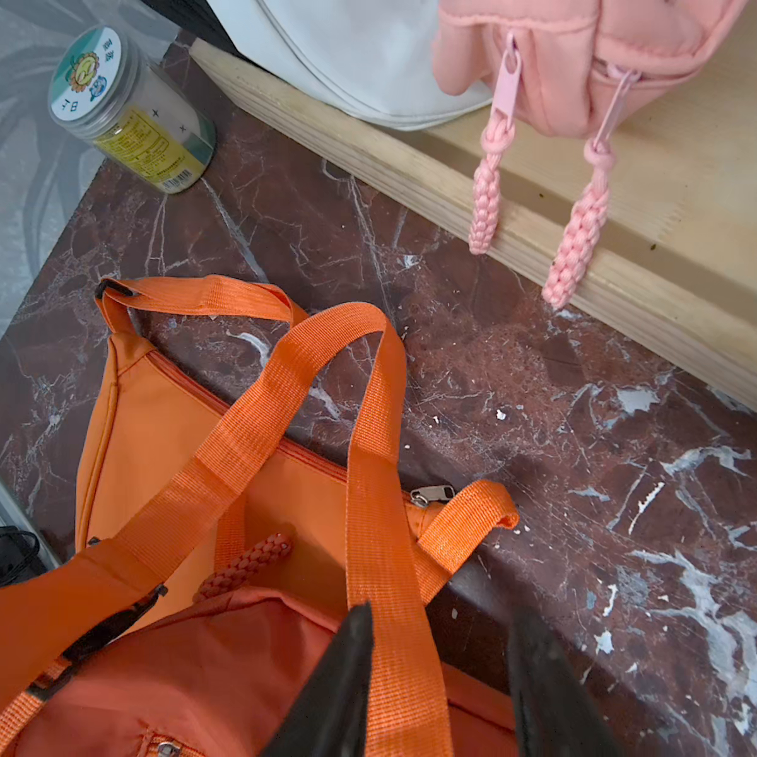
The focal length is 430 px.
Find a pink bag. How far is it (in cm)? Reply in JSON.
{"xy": [575, 61], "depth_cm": 14.7}
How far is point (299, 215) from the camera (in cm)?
34.4
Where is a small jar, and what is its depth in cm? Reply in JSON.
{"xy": [117, 103], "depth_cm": 31.5}
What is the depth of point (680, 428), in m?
0.234
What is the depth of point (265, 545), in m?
0.264
